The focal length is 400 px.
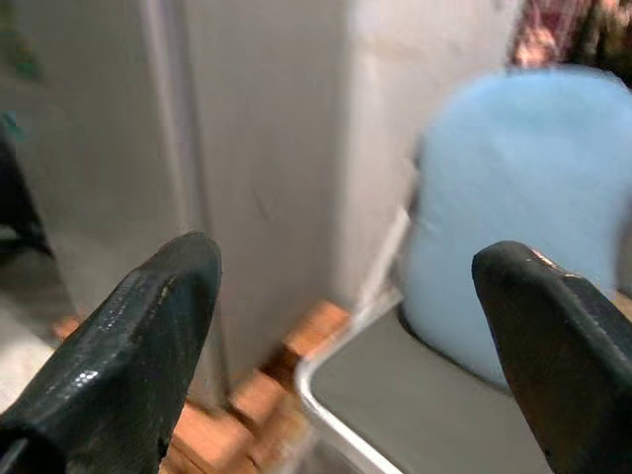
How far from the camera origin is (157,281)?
0.071 m

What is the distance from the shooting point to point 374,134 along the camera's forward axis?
84.6cm

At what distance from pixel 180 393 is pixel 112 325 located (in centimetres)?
2.5

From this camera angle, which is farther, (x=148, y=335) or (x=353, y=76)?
(x=353, y=76)

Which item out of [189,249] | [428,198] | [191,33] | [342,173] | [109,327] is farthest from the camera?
[342,173]

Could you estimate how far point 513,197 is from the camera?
1.789 ft

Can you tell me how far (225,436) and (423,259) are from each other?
1.598 feet

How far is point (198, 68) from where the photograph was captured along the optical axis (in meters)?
0.478

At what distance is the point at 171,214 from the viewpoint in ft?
1.760

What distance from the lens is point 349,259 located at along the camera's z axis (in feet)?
3.310

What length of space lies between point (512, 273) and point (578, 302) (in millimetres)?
17

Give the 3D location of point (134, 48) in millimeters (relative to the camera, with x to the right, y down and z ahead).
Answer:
(-198, -199, 434)

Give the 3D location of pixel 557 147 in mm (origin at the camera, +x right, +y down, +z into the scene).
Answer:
(313, -108, 516)

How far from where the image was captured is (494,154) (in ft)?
1.841

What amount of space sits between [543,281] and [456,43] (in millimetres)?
703

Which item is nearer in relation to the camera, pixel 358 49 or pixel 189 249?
pixel 189 249

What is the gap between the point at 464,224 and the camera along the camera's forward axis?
58.5 centimetres

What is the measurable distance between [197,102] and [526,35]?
484 mm

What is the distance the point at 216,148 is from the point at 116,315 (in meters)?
0.507

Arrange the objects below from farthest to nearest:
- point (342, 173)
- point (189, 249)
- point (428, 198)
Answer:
point (342, 173) → point (428, 198) → point (189, 249)

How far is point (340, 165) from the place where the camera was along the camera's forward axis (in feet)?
2.934

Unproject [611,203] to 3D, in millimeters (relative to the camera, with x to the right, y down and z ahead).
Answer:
(361, -33, 487)

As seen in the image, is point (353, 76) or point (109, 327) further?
point (353, 76)
